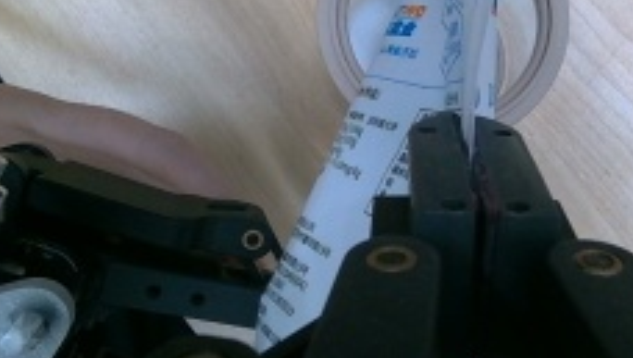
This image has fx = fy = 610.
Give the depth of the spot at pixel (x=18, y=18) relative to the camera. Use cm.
29.4 centimeters
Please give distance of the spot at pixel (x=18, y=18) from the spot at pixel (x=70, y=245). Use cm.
19.0 centimeters
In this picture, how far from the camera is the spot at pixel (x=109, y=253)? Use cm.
15.0 centimeters
